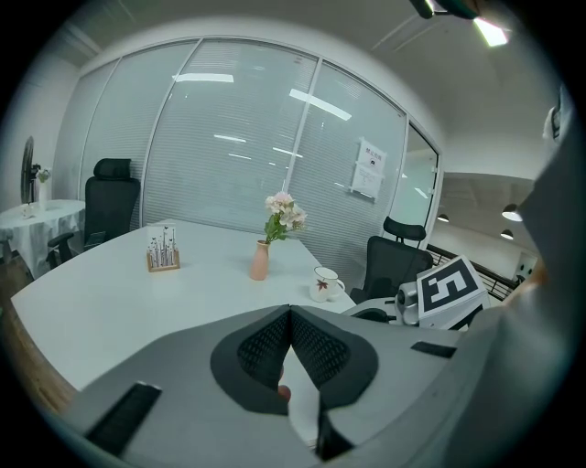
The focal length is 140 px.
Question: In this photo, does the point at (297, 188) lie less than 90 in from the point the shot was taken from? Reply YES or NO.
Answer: YES

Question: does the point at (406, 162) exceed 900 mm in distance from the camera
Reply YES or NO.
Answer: YES

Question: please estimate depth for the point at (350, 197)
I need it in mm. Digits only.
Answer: 1122

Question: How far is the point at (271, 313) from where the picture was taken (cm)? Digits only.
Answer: 9.2

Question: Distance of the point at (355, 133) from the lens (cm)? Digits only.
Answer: 98.2

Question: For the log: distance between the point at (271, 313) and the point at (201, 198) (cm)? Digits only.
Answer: 104.2

